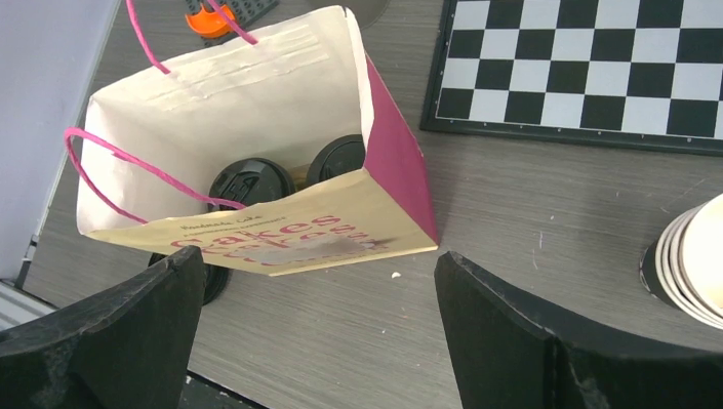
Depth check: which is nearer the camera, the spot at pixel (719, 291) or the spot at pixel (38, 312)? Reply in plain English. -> The closer one is the spot at pixel (719, 291).
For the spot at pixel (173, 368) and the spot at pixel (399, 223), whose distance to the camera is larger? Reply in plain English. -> The spot at pixel (399, 223) is more distant.
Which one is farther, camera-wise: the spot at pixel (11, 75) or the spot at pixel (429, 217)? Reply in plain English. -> Probably the spot at pixel (11, 75).
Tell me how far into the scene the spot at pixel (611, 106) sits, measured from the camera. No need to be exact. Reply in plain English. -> Maybe 45 cm.
